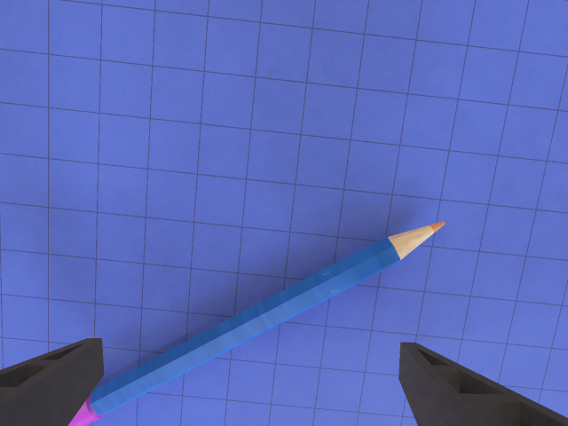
Give me the range from the camera to the pencil at column 251, row 322. (in inches)
4.2 in.

How far is point column 117, row 82 from where the picture was taken (inches)?
Estimated at 4.0 in.

What's the camera depth reading for point column 314, row 62 (inches)?
It's 4.0 in away.

Distance of point column 27, row 21 from the lens (inches)?
Somewhere near 3.9 in.

For this image, is point column 177, row 19 less than 2 in away from the camera? Return a boolean.
False

Estimate the camera's range to point column 48, row 16. (in inches)
Looks like 3.9 in.

From the pencil at column 251, row 322, how far is point column 48, row 16 (inches)?
I get 3.8 in.

Please report the distance between the lens and point column 127, row 40. (in inches)
That's 4.0 in.

